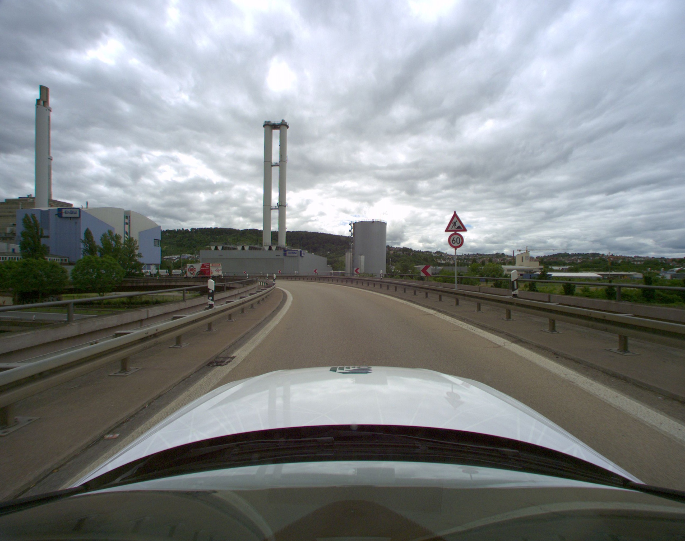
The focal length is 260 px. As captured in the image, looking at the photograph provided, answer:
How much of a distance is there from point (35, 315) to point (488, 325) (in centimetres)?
6328

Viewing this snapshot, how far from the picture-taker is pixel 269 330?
684cm

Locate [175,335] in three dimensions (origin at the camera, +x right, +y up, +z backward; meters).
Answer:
(-2.96, -1.13, -4.42)

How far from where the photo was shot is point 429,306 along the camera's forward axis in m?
9.77

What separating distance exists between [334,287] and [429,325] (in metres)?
15.9

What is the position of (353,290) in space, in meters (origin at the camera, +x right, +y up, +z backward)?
(0.46, -1.54, -18.10)

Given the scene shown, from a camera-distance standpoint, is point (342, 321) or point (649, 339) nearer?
point (649, 339)

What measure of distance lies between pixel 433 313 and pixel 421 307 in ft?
4.43

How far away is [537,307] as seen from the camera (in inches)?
217

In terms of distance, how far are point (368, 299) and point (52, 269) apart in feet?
206

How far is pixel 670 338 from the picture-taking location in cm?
326

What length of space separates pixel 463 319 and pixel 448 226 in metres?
3.92

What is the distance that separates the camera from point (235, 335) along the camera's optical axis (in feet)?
19.9

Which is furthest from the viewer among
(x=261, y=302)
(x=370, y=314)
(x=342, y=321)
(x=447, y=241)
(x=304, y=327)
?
(x=261, y=302)

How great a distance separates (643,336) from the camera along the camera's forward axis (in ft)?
11.6

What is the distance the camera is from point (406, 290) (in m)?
16.4

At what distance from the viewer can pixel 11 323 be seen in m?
32.2

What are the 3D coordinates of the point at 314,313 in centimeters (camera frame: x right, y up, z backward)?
(-119, -162, -937)

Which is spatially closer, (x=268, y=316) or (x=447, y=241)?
(x=268, y=316)

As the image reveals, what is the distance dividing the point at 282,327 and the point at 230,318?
180 cm

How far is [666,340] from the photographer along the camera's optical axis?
10.8 ft

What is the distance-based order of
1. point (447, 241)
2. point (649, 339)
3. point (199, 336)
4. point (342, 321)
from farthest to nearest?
point (447, 241) → point (342, 321) → point (199, 336) → point (649, 339)

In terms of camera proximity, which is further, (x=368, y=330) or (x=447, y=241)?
(x=447, y=241)
